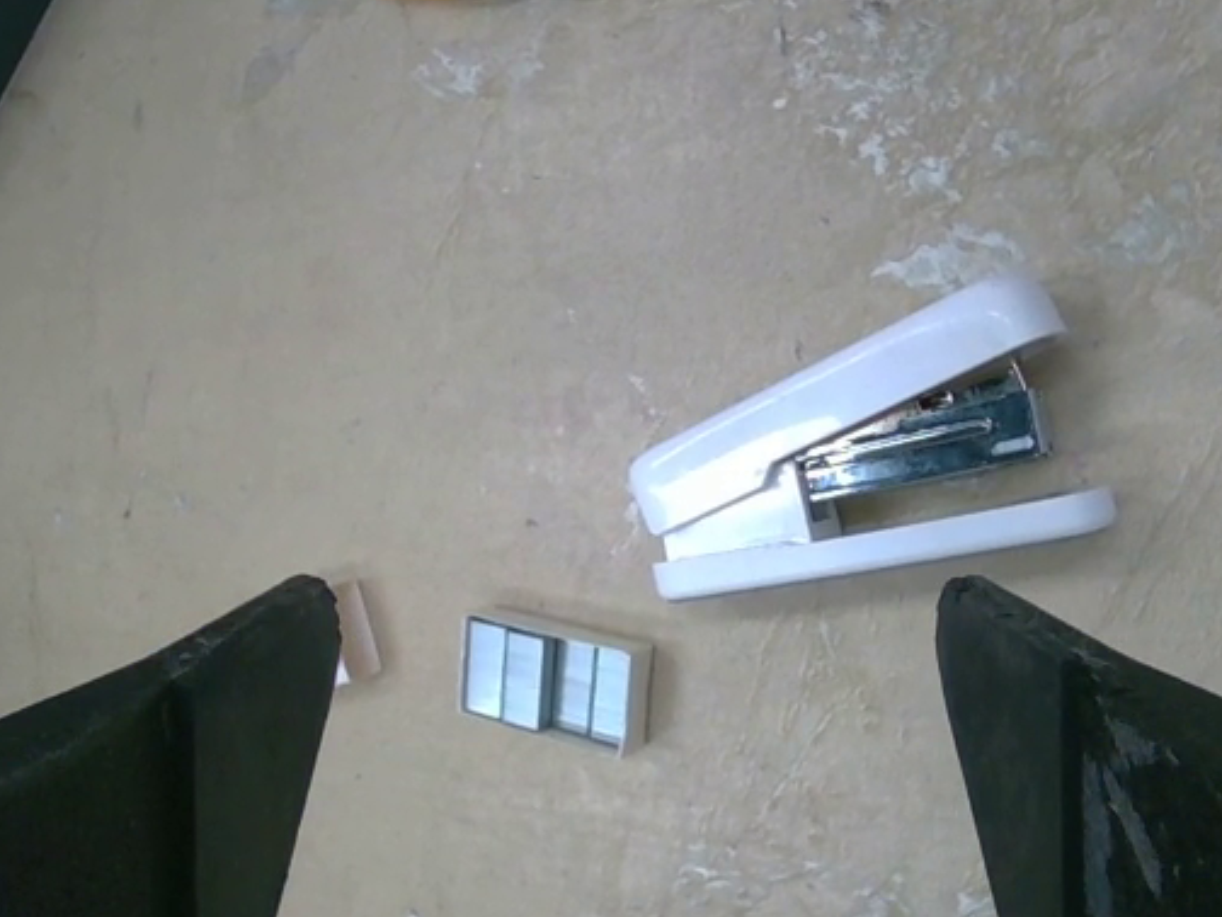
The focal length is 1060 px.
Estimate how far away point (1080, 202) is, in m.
0.227
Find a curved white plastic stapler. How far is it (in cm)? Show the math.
Pixel: (910, 411)
Edge pixels: (642, 508), (1036, 407)
Apparent span = sqrt((1036 - 642)^2 + (508 - 407)^2) = 407 px
Physical span ≈ 9.1 cm
Depth = focal length * physical span / apparent span = 1060 * 9.1 / 407 = 23.7 cm
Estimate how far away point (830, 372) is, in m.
0.227
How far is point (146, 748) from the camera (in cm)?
9.3
